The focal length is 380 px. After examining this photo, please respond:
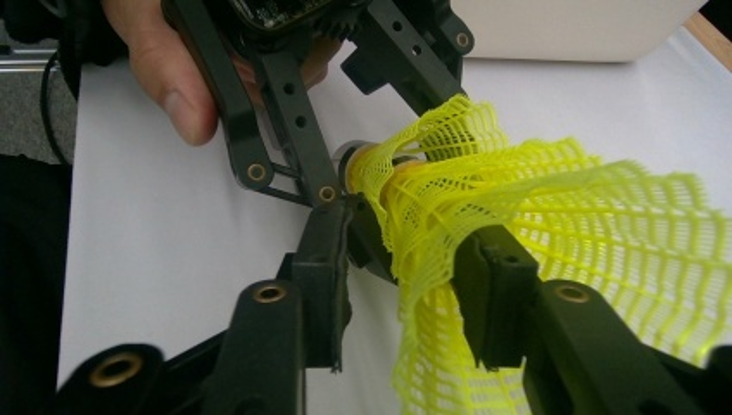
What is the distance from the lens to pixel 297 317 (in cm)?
6.2

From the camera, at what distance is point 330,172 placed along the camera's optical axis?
0.386ft

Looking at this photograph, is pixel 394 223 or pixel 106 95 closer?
pixel 394 223

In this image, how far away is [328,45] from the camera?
14.1 cm

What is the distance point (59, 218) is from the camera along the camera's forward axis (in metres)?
0.240

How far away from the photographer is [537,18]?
0.787 ft

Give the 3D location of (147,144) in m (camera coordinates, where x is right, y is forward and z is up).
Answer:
(-0.108, 0.185, 0.031)

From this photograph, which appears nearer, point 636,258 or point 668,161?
point 636,258

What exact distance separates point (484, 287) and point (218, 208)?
13.8 centimetres

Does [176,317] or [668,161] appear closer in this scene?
[176,317]

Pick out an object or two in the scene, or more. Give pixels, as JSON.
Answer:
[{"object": "nested inner shuttlecock", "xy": [555, 215]}]

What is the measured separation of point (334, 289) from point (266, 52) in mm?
76

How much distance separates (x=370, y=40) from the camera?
0.431ft

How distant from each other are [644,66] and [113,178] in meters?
0.389

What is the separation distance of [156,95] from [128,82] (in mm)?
118

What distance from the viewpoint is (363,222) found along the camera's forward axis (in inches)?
4.51

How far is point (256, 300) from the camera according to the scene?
0.066m

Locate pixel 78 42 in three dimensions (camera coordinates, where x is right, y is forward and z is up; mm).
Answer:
(-142, 184, 82)
